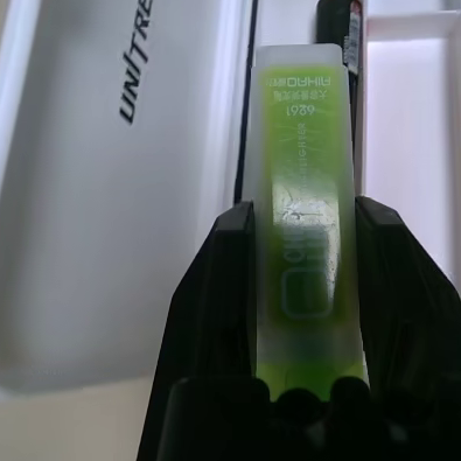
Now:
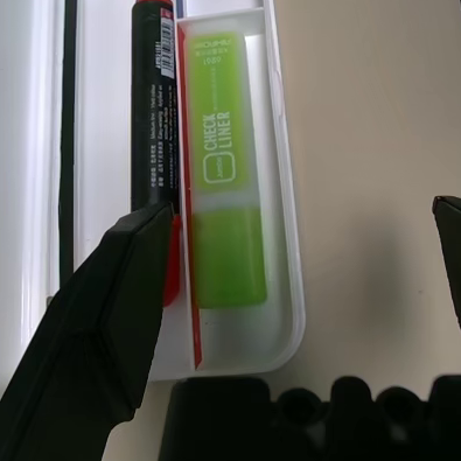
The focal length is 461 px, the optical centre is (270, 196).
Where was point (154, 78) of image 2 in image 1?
hidden
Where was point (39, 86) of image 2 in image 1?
[221, 69]
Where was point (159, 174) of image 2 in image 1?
hidden
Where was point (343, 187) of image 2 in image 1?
out of view
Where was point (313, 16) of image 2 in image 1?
out of view
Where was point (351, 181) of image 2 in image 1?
out of view
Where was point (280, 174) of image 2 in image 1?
[458, 184]
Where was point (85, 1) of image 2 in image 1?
out of view
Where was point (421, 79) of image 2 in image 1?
out of view
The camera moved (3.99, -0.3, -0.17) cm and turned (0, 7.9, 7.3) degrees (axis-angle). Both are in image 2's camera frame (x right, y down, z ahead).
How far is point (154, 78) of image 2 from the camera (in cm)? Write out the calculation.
Match in image 1: hidden, so can't triangulate
Estimated depth ≈ 17.4 cm
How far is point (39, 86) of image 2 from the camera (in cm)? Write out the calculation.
Match in image 1: (221, 69)
Lens distortion: small
Without the rotation = (221, 69) rotated by (0, -7.9, -7.3) degrees = (139, 77)
Parallax in x = 139 − 39 = 100 px
Pixels from centre = 139 − 270 = -131 px
Depth = (focal length × move right − pixels from centre × move ahead) ÷ parallax = (461 × 3.99 − (-131) × (-0.17)) ÷ 100 = (1839.39 − 22.27) ÷ 100 = 1817.12 ÷ 100 = 18.2 cm
